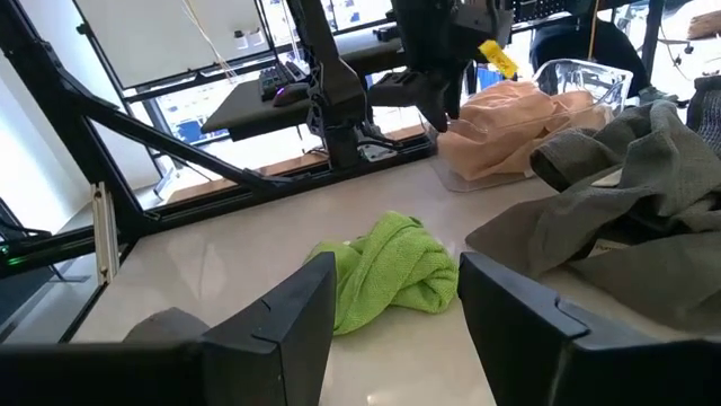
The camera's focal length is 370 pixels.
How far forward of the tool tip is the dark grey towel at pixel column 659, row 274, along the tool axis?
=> 0.137 meters.
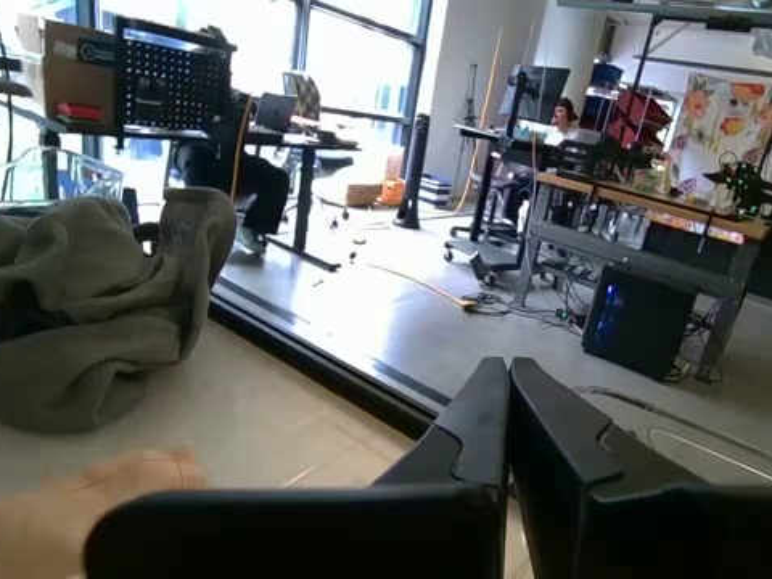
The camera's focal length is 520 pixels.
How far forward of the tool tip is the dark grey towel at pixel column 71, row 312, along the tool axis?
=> 0.228 meters.
